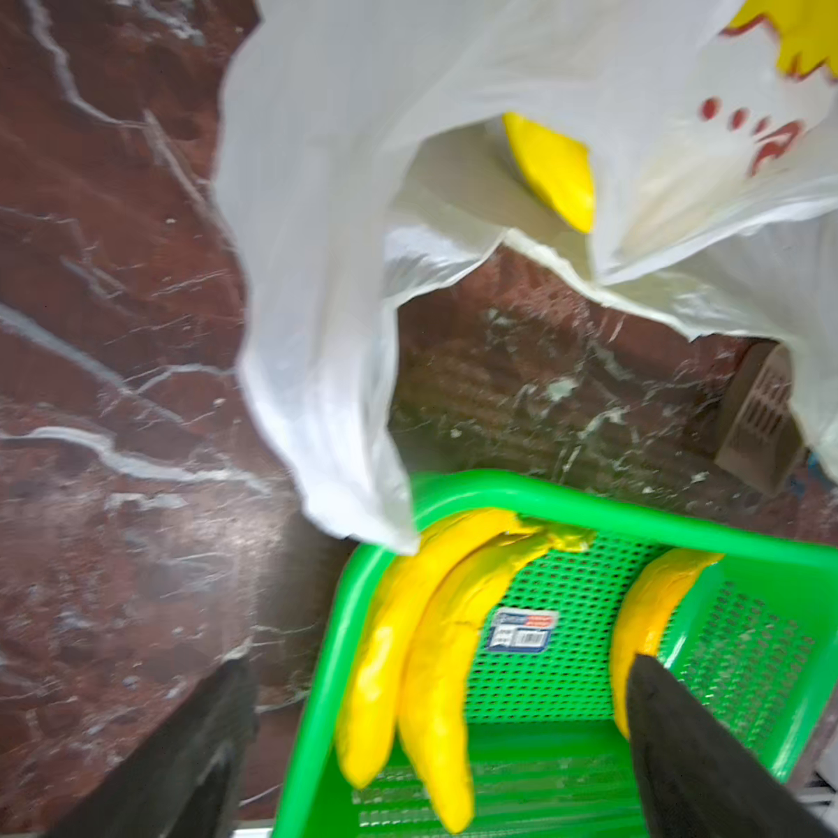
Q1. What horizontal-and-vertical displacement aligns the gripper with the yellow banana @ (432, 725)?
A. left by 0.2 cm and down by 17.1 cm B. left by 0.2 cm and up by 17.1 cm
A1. A

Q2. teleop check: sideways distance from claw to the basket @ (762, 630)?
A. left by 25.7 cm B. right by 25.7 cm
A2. B

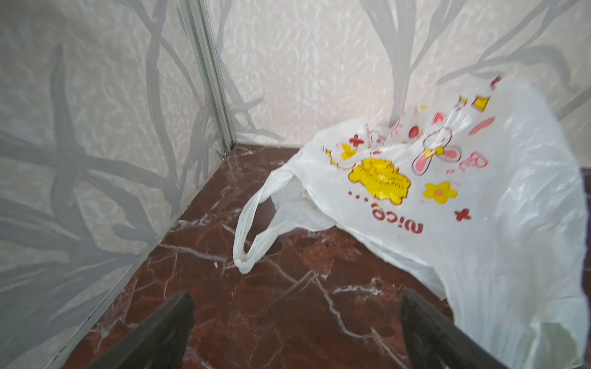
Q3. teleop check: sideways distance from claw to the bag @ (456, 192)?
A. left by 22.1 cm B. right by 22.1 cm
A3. B

